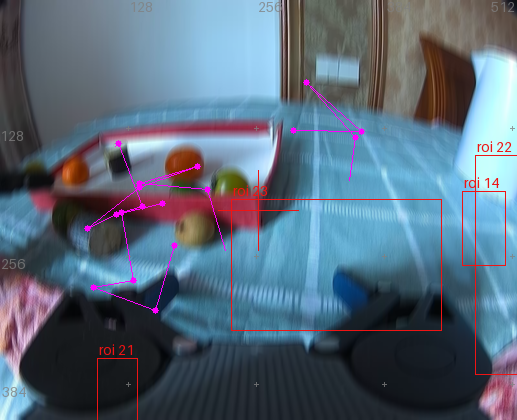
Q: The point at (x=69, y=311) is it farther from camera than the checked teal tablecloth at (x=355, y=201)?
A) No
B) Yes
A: A
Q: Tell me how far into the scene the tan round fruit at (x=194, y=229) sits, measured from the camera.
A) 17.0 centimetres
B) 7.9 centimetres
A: A
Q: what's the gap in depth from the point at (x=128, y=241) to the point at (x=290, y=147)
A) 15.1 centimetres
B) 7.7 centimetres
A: A
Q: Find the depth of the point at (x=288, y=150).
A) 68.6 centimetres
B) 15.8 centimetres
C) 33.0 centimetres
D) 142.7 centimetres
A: C
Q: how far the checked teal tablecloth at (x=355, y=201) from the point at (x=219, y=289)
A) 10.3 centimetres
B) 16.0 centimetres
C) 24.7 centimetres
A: B
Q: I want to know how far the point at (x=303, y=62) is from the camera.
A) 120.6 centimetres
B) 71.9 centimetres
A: B
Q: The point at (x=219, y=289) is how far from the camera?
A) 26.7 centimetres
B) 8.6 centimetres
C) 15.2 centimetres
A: C
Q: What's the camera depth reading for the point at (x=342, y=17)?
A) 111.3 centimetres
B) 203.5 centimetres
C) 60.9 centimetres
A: C
